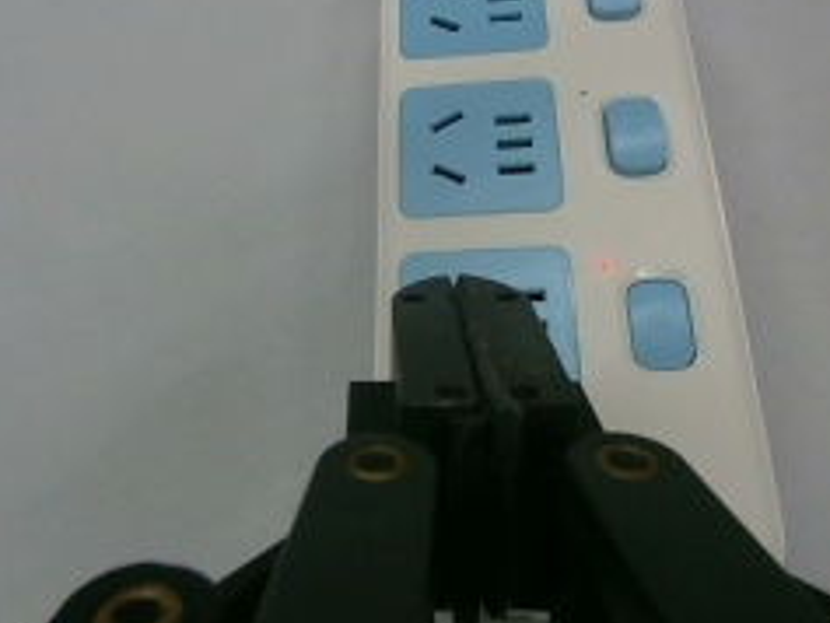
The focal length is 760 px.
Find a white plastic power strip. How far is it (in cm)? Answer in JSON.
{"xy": [544, 148], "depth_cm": 16.3}
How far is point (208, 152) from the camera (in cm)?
21.1
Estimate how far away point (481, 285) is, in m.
0.117
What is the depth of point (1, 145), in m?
0.221
